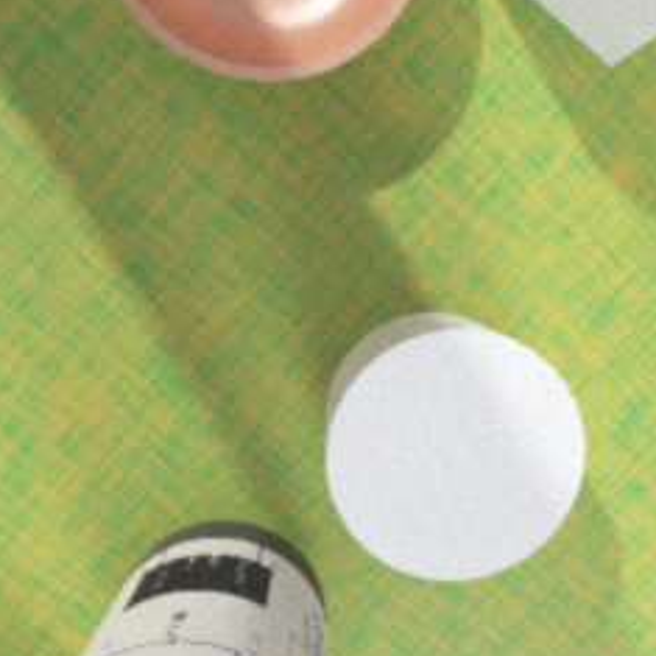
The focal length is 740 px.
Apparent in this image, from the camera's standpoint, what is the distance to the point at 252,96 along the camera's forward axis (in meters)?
0.215

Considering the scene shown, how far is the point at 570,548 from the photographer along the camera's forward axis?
0.227 m

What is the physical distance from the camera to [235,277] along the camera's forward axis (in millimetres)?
219

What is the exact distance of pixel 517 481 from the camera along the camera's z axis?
17.6 centimetres

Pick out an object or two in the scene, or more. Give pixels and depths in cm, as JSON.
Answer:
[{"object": "cylinder", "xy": [450, 448], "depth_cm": 17.5}]
